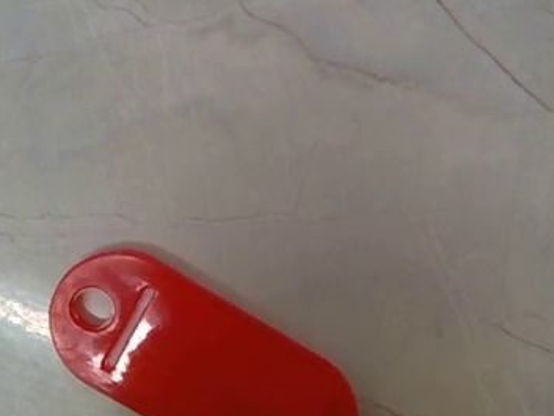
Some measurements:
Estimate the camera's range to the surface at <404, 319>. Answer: 88 millimeters
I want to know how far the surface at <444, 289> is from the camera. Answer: 87 millimeters
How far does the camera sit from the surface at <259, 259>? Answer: 88 millimeters
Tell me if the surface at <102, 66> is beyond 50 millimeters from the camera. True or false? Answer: True
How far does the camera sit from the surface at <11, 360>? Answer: 93 millimeters
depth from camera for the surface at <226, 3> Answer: 85 millimeters
